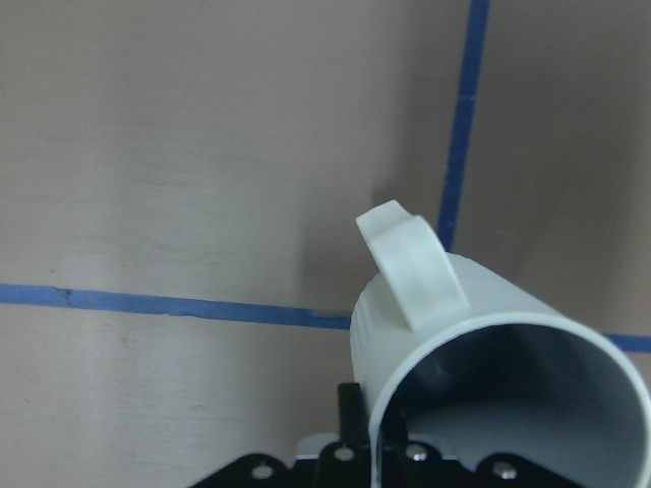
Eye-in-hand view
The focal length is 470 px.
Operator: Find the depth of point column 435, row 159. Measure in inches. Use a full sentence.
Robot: The camera is separated from point column 435, row 159 by 9.5 in.
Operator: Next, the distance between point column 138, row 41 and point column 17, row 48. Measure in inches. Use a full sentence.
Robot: As the crow flies, point column 138, row 41 to point column 17, row 48 is 2.2 in.
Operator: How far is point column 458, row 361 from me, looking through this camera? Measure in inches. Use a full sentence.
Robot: Relative to the camera, point column 458, row 361 sits at a depth of 8.8 in.
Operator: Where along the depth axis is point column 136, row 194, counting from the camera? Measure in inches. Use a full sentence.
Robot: From where the picture was taken, point column 136, row 194 is about 9.2 in away.
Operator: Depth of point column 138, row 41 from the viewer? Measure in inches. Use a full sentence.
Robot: Along the camera's viewing axis, point column 138, row 41 is 8.7 in out.
